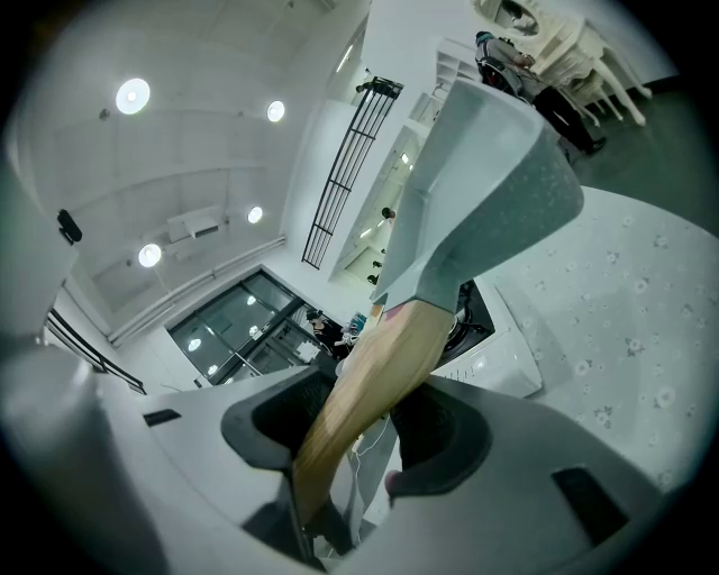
What depth would a depth sensor at the camera report for the wooden handle at (389, 359)? ~0.2 ft
How much farther from the viewer is the point at (205, 220) than the point at (388, 363)? ~10.9 ft
how far away is the point at (264, 194) from the camera in this shot ~17.4 ft
